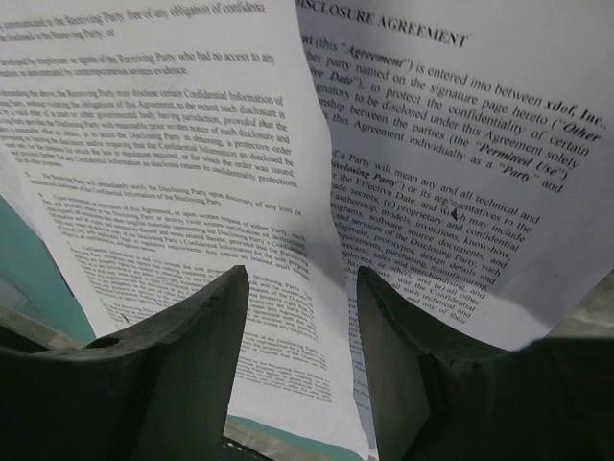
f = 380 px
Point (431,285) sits 15.5 cm from the camera.
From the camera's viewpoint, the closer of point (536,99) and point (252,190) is point (536,99).
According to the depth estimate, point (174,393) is 7.2 cm from the camera.
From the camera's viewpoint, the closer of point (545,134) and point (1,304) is point (545,134).
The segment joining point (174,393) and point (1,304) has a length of 45.6 cm.
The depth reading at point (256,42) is 12.4 cm.
